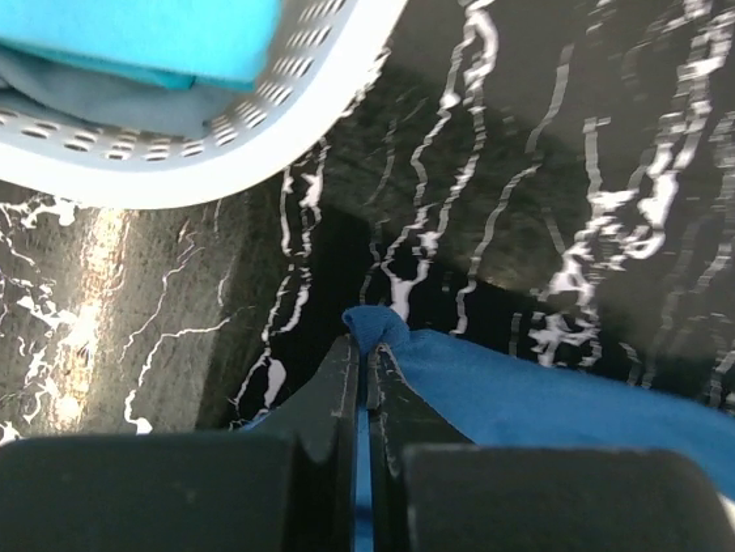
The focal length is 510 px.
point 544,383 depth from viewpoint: 29.2 centimetres
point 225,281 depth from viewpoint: 24.7 centimetres
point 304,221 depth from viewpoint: 24.8 centimetres
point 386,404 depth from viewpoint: 9.2 centimetres
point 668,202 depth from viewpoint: 29.2 centimetres
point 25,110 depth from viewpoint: 16.4 centimetres
